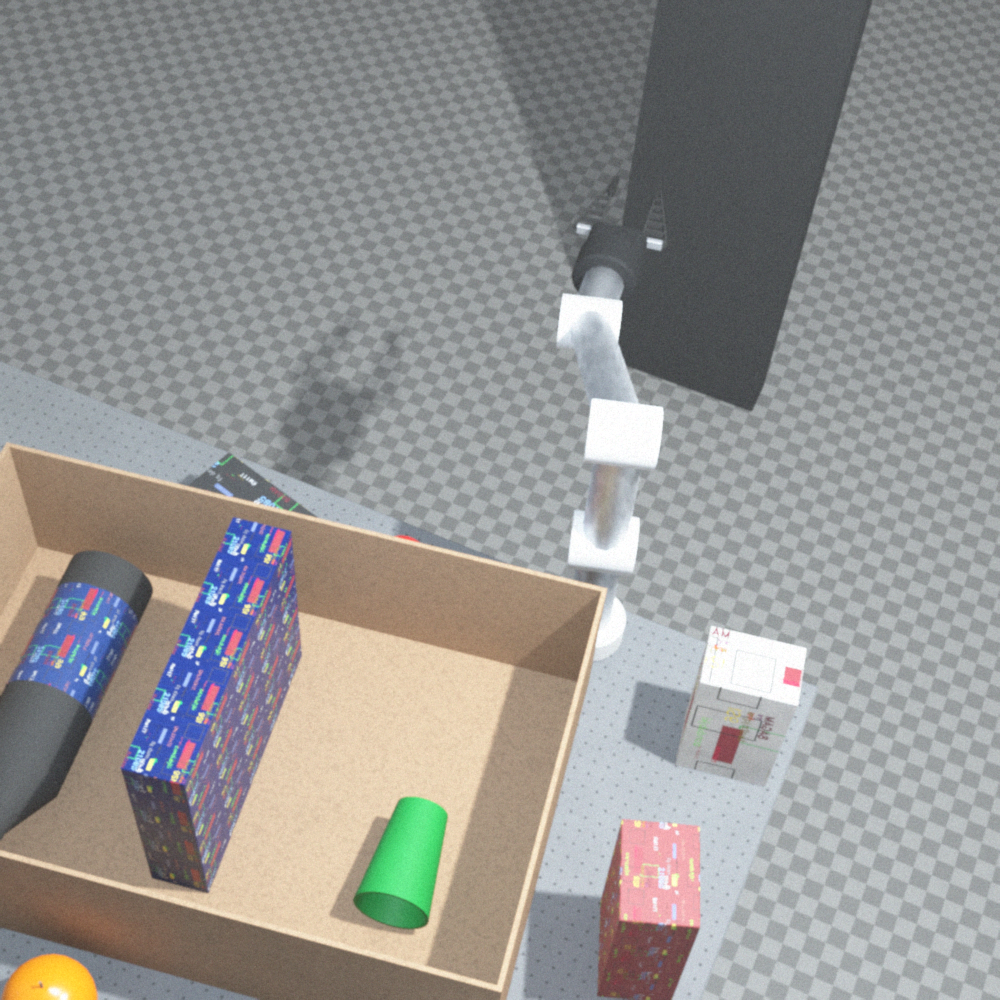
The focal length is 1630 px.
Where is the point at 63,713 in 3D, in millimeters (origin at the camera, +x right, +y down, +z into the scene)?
(-405, 198, 1512)

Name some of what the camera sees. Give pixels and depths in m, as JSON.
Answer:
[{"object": "box", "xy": [741, 706], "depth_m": 1.495}]

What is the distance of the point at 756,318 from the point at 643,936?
165.1 centimetres

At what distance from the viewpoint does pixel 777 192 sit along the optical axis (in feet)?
8.525

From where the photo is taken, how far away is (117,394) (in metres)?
2.935

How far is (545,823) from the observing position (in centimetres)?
137.4

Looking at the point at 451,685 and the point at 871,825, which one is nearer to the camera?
the point at 451,685

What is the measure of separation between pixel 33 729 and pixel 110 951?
212 millimetres

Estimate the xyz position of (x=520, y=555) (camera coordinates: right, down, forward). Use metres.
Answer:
(0.035, 0.094, 2.771)

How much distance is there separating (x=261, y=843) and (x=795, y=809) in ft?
3.953

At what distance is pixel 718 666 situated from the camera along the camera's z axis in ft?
4.890

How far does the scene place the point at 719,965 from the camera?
2352mm

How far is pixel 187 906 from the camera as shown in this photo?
4.302 ft

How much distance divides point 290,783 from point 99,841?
18.4cm

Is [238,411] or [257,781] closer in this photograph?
[257,781]

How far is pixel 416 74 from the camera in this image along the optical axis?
11.577 feet

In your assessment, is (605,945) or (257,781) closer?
(605,945)

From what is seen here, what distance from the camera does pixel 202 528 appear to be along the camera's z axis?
1609 mm
